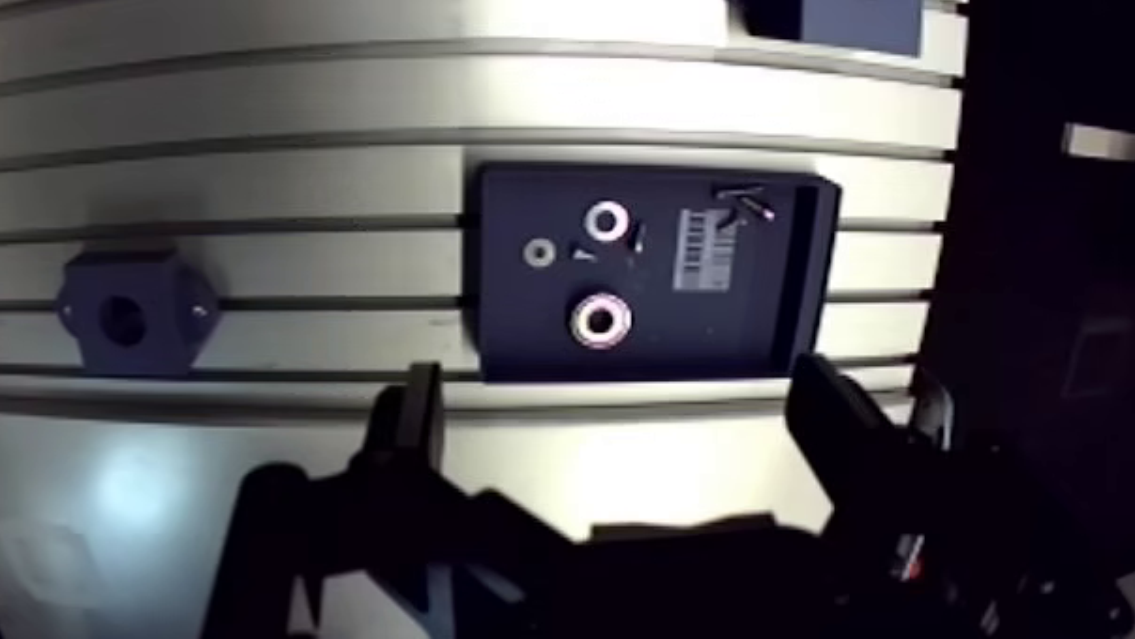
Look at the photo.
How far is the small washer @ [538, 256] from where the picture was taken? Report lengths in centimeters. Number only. 41.5
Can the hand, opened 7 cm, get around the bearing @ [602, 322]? yep
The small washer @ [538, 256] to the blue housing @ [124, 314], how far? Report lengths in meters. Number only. 0.262
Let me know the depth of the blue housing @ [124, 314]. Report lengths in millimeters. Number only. 417
